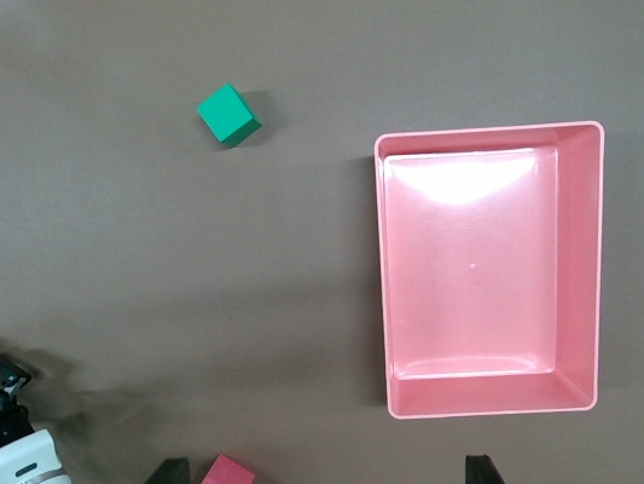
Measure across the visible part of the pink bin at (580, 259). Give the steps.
Physical size ≈ 32.4 cm
Edges: (488, 128), (502, 413)
Size in the image = √((502 − 488)² + (413 − 128)²) = 285 px
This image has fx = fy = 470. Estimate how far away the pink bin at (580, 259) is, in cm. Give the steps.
Distance = focal length × physical size ÷ size in the image = 470 × 32.4 ÷ 285 = 53.4 cm
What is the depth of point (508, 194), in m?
0.590
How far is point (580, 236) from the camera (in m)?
0.542
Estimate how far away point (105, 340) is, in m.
0.648
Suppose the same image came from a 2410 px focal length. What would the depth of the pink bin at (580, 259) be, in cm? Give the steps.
Distance = focal length × physical size ÷ size in the image = 2410 × 32.4 ÷ 285 = 274.0 cm
